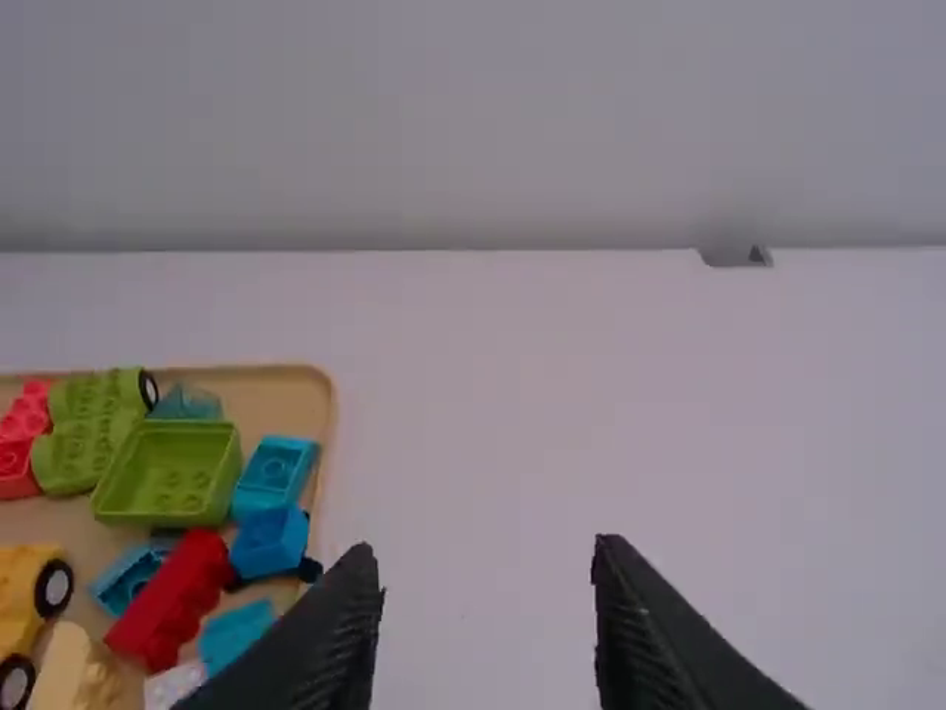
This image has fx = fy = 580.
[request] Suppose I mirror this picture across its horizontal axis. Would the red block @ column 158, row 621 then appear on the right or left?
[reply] left
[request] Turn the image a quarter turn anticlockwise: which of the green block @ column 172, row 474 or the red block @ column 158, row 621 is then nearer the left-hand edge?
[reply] the green block
